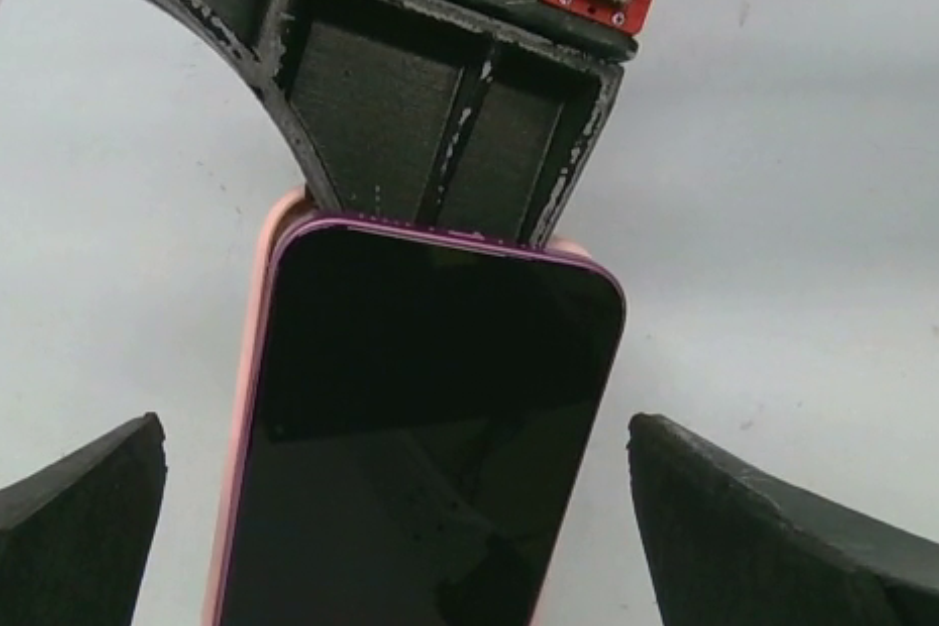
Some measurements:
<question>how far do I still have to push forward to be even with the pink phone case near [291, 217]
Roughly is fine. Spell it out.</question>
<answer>Three centimetres</answer>
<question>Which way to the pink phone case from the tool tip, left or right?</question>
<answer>Left</answer>
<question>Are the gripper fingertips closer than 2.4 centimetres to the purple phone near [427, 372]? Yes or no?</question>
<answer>Yes</answer>
